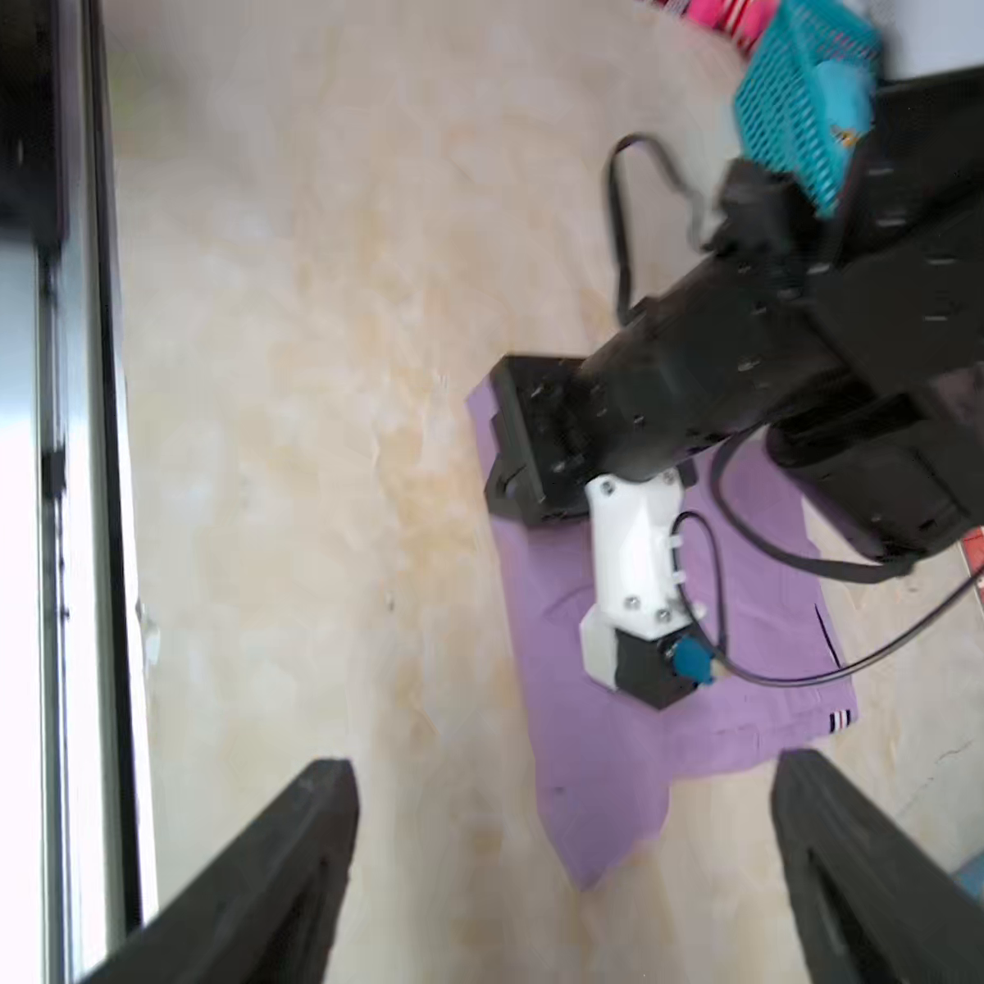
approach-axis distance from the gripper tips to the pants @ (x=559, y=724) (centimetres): 17.6
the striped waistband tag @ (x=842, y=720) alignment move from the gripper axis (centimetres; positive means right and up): (23.1, -27.0)
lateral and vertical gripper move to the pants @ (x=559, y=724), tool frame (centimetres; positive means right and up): (0.1, -18.0)
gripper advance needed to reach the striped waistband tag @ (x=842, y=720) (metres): 0.262
